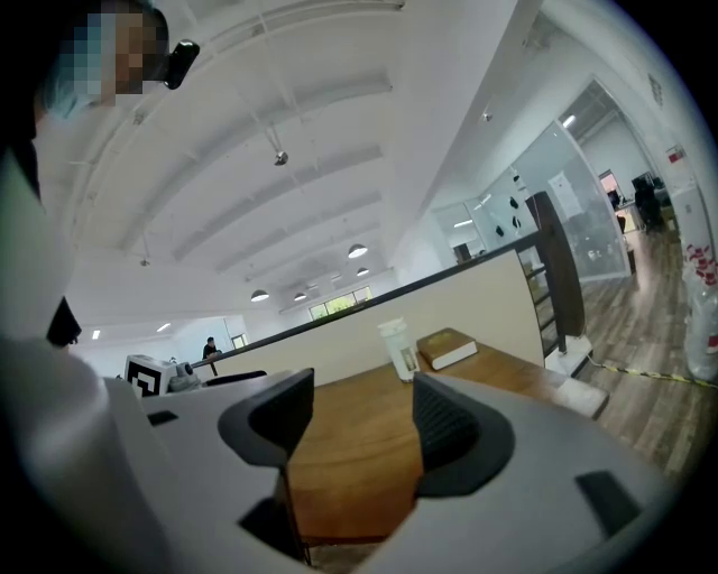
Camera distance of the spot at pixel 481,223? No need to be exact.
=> 329 cm.
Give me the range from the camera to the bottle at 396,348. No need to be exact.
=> 46 cm.
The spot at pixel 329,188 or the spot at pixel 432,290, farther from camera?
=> The spot at pixel 329,188.
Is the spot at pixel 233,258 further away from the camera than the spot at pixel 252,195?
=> Yes.
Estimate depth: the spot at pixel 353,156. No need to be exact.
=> 287 cm.
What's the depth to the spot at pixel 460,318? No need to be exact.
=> 69 cm.
